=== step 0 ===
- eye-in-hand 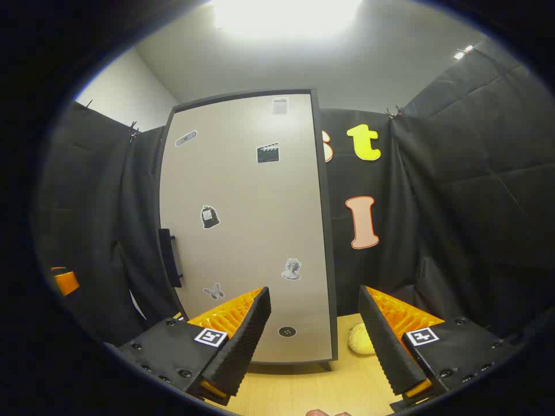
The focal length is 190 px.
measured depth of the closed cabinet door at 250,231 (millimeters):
364
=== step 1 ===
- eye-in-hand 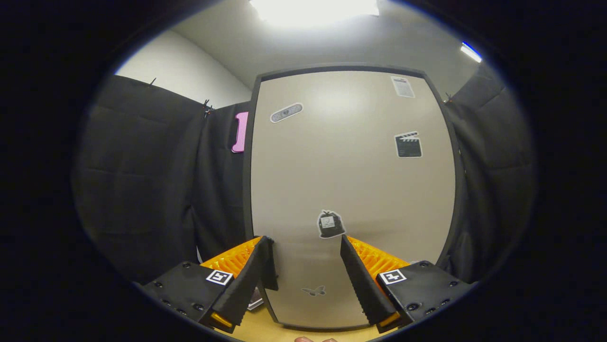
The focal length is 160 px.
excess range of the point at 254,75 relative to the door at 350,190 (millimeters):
1886
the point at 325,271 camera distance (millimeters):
217
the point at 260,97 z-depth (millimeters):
274
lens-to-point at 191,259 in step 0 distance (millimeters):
373
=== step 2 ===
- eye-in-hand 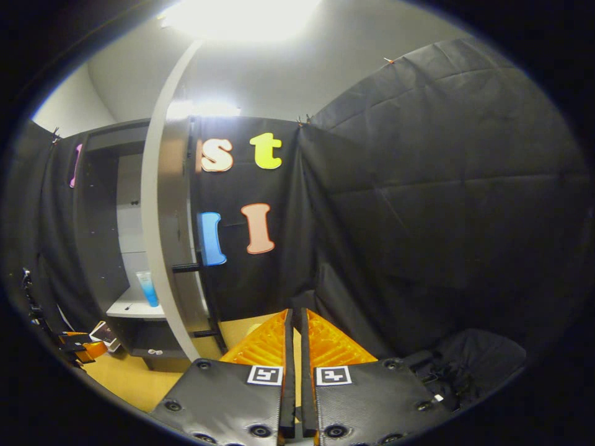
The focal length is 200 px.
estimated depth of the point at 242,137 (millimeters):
1129
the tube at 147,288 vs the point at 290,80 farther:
point at 290,80
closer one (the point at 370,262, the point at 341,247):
point at 370,262
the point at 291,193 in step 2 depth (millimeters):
1242
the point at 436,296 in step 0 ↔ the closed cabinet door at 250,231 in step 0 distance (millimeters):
857
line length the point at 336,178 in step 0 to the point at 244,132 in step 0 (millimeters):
880
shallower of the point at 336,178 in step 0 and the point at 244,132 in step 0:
point at 244,132 in step 0
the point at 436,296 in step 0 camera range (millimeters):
504
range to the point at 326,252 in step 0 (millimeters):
349
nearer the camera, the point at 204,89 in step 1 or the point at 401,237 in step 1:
point at 401,237 in step 1
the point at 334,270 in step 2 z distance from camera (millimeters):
1115
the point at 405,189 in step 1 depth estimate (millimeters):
197
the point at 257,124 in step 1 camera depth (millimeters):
268
